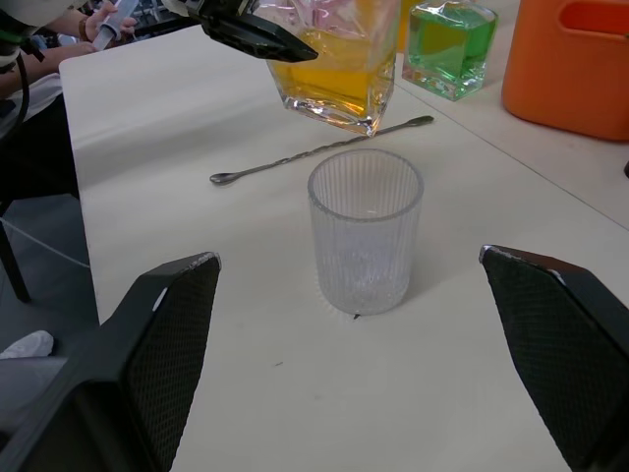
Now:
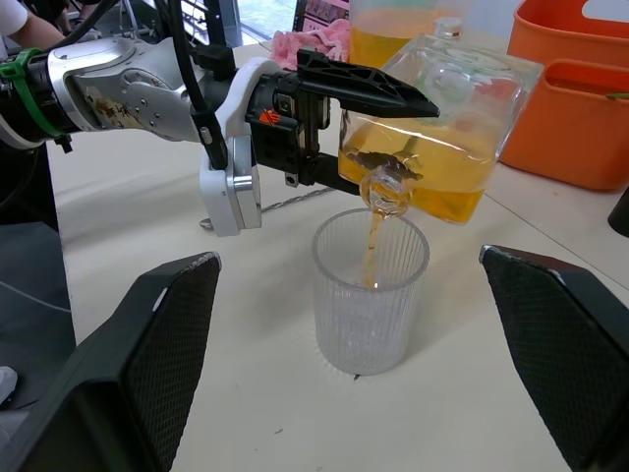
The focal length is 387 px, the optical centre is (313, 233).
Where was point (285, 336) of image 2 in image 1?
[289, 280]
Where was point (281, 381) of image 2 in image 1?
[284, 320]
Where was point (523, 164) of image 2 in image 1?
[537, 116]
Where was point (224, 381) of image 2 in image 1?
[231, 319]
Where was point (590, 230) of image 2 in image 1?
[603, 180]
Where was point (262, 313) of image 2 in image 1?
[268, 259]
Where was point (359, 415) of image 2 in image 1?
[358, 351]
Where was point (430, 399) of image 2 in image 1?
[429, 337]
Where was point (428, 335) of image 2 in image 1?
[430, 280]
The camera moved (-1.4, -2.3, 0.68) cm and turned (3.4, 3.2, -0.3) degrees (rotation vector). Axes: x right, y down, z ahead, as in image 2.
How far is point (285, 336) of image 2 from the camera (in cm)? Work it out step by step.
Match in image 1: (289, 280)
Lens distortion: small
Corrected for the turn = (289, 280) rotated by (-3.4, -3.2, 0.3) degrees = (267, 304)
Parallax in y = 304 − 336 = -32 px
Pixels from centre = 304 − 233 = 71 px
Depth = (focal length × move down − pixels from centre × move ahead) ÷ parallax = (387 × (-2.3) − 71 × 0.68) ÷ (-32) = (-890.1 − 48.28) ÷ (-32) = -938.38 ÷ (-32) = 29.3 cm
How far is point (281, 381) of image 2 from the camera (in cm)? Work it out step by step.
Match in image 1: (284, 320)
Lens distortion: small
Corrected for the turn = (284, 320) rotated by (-3.4, -3.2, 0.3) degrees = (261, 345)
Parallax in y = 345 − 381 = -36 px
Pixels from centre = 345 − 233 = 112 px
Depth = (focal length × move down − pixels from centre × move ahead) ÷ parallax = (387 × (-2.3) − 112 × 0.68) ÷ (-36) = (-890.1 − 76.16) ÷ (-36) = -966.26 ÷ (-36) = 26.8 cm
